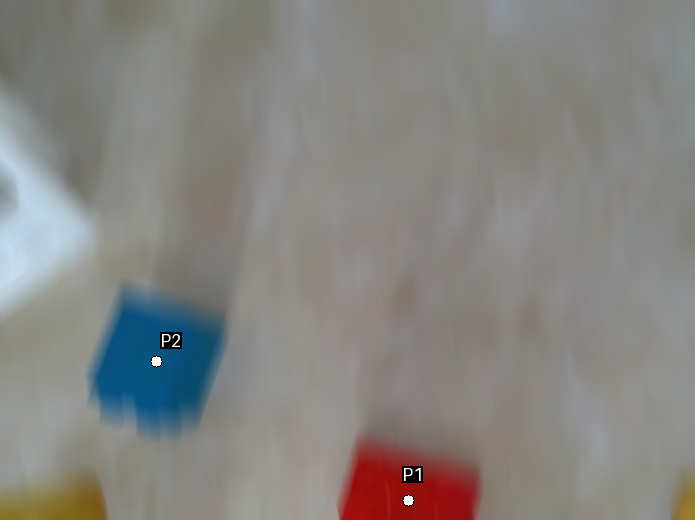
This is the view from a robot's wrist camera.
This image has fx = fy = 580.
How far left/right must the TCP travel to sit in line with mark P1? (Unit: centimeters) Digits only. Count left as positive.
-0.7
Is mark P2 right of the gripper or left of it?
left
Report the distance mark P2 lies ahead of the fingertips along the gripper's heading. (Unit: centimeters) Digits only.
10.9
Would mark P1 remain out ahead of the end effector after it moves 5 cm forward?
yes
